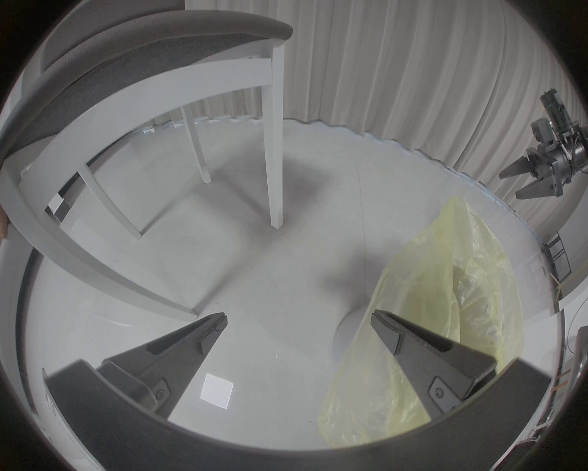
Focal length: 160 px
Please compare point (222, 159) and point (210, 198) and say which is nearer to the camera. Point (210, 198).
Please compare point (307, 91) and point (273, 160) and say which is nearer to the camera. Point (273, 160).
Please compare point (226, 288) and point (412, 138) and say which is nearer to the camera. Point (226, 288).
